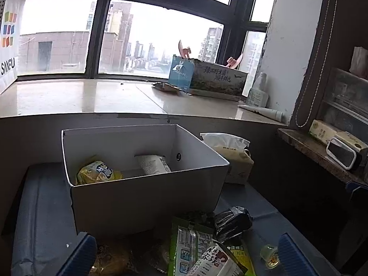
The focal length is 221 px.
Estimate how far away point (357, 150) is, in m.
0.596
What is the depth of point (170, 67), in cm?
109.9
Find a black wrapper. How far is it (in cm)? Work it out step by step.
Location: (232, 219)
Endpoints: (214, 234), (248, 211)
Size in the image = √((248 − 214)² + (234 − 211)²) = 41 px
Actual size ≈ 7.2 cm
Distance = focal length × actual size / size in the image = 221 × 7.2 / 41 = 38.8 cm
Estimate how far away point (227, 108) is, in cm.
85.0
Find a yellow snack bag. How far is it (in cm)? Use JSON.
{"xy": [96, 173], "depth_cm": 41.1}
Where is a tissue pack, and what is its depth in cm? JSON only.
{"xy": [232, 155], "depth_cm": 56.8}
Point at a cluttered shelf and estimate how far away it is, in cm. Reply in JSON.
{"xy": [354, 123], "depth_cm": 75.0}
